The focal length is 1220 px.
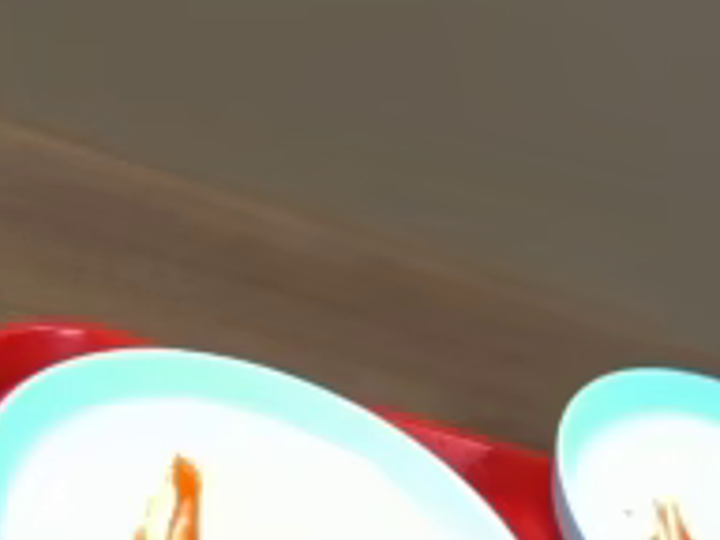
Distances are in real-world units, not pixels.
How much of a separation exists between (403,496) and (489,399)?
12.5 centimetres

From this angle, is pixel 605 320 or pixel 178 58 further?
pixel 605 320

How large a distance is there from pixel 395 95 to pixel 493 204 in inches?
3.21

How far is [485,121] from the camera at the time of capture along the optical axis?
0.63m

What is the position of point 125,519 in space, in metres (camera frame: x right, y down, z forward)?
(-0.073, 0.077, 0.368)

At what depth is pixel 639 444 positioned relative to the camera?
1.666ft

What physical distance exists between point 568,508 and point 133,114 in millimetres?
294

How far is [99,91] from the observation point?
59.2 centimetres

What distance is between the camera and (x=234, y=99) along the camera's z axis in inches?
23.77

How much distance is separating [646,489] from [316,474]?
0.461ft

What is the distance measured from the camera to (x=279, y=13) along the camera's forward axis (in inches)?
23.04

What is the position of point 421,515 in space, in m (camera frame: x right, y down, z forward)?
(0.020, 0.084, 0.422)

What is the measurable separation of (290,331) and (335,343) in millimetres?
21

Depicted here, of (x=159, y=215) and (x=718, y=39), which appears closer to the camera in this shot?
(x=159, y=215)

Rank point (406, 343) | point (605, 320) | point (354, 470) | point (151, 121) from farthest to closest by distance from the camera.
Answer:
point (605, 320)
point (151, 121)
point (406, 343)
point (354, 470)

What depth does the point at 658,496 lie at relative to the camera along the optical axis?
487 millimetres

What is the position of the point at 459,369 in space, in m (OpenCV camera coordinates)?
(0.042, 0.045, 0.556)

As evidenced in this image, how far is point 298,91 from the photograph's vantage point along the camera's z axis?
606mm

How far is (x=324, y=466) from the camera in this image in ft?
1.41

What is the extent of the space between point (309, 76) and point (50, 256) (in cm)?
17.2

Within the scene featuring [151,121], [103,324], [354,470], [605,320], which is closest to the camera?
[354,470]

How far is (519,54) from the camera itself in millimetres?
611

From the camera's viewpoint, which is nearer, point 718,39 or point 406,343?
point 406,343
